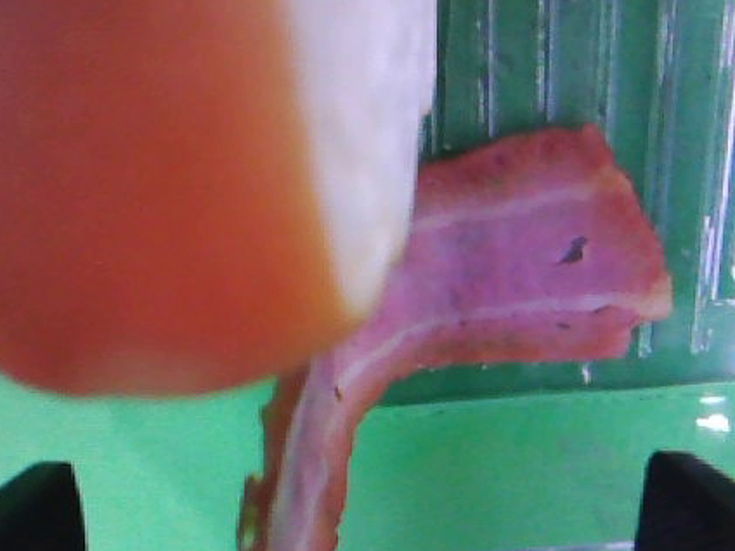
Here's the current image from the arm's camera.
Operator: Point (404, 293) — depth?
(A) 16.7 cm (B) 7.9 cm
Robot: A
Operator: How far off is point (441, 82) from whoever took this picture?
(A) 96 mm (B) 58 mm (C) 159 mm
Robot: C
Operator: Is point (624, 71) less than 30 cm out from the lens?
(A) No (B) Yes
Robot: B
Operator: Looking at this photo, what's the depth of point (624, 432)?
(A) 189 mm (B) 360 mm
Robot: A
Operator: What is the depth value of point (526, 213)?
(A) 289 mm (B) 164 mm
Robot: B
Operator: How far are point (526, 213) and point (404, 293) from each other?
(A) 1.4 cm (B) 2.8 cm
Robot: B
